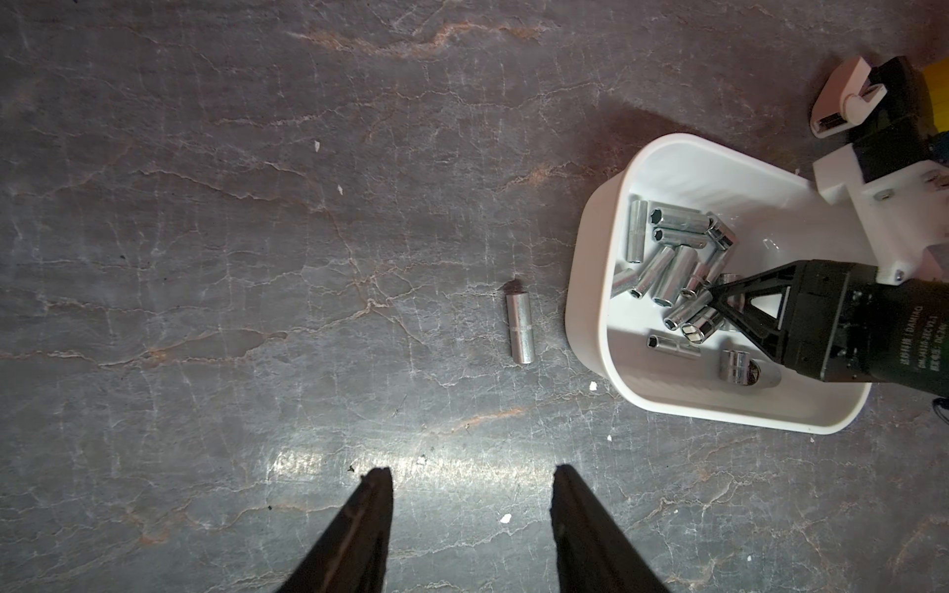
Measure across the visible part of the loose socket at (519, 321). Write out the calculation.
Real size ≈ 4.8 cm
Opposite edges: (517, 293), (524, 363)
Apparent size = √((524 - 517)² + (363 - 293)²) = 70 px
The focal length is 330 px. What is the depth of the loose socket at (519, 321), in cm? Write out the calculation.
Distance from the camera = focal length · real size / apparent size = 330 · 4.8 / 70 = 22.6 cm
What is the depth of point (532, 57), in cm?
25.2
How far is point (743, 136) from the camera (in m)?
0.304
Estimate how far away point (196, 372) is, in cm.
20.2
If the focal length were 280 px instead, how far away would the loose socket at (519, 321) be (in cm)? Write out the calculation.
Distance from the camera = focal length · real size / apparent size = 280 · 4.8 / 70 = 19.2 cm
